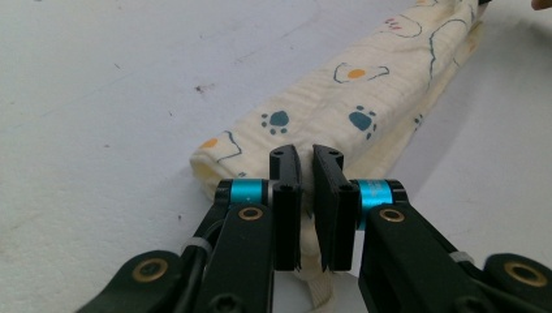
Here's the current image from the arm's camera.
* **true distance point [535, 26] to the cloth at pixel [337, 103] (mm):** 338
* **point [277, 121]–point [189, 78] distance (mm):** 80
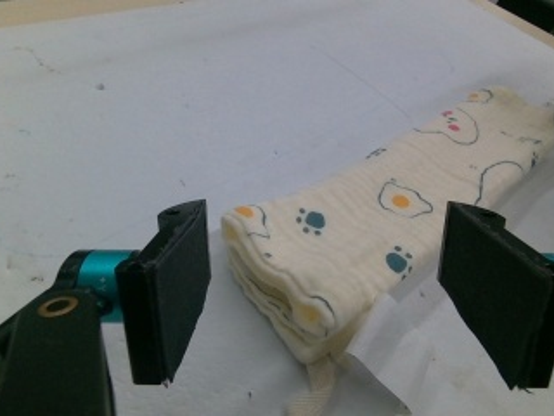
* **true distance point [130, 188] to point [182, 328] (mm):** 145
* **the cloth at pixel [355, 260]–the tag at pixel [390, 345] distance (mm):** 39
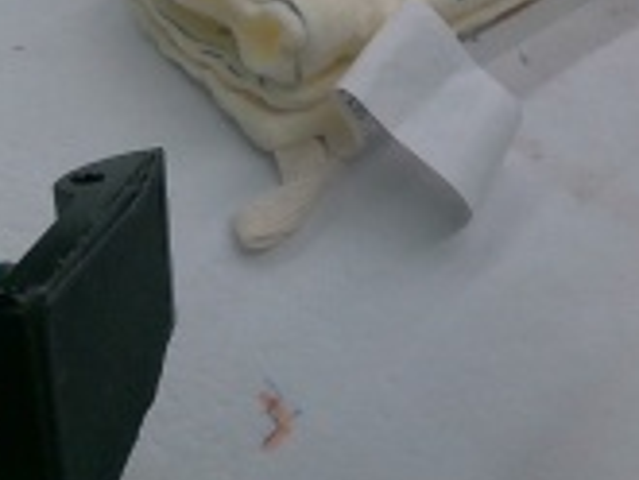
* **true distance the tag at pixel [427, 106] to point [462, 149] (mm):** 12
* **point [590, 207]–point [358, 207] distance (mm):** 56
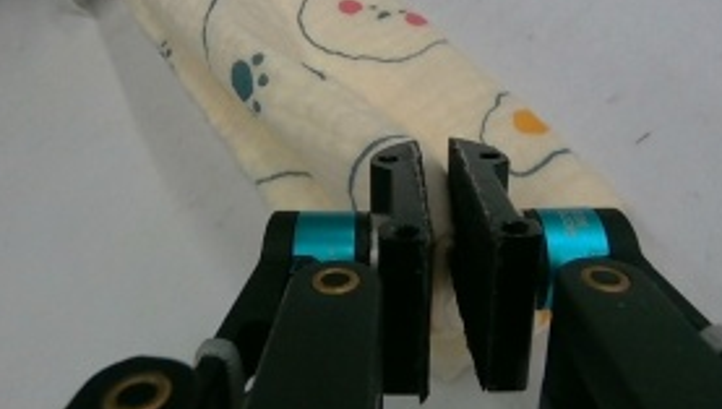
* **true distance point [149, 324] to the cloth at pixel [306, 40] (mm):** 100
* **point [298, 19]–point [718, 282] distance (mm):** 143
